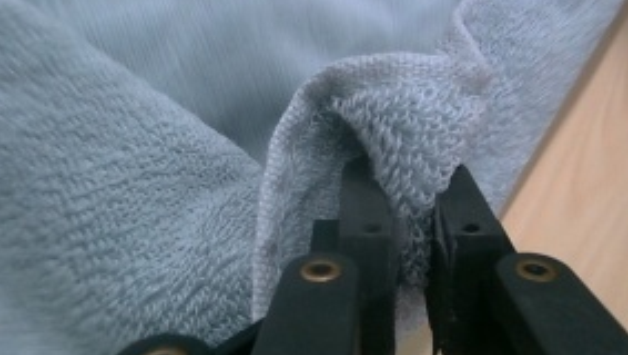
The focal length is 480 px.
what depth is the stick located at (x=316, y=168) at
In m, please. Not in view.
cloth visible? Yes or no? Yes.
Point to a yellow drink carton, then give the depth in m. Can't see any yellow drink carton.
